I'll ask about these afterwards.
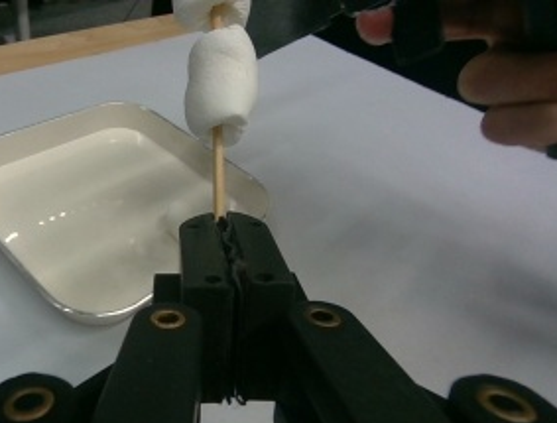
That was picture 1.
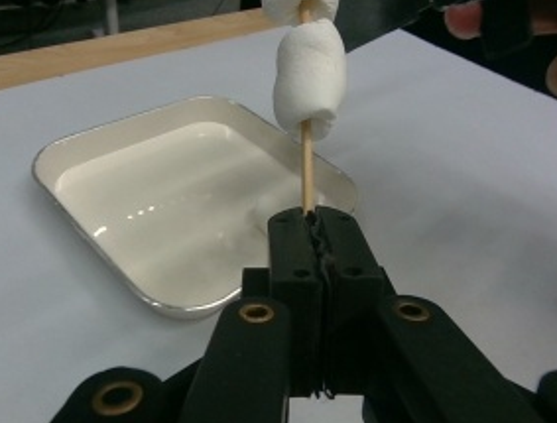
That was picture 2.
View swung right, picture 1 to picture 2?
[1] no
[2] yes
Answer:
1
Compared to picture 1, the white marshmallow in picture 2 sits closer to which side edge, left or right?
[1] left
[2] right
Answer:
2
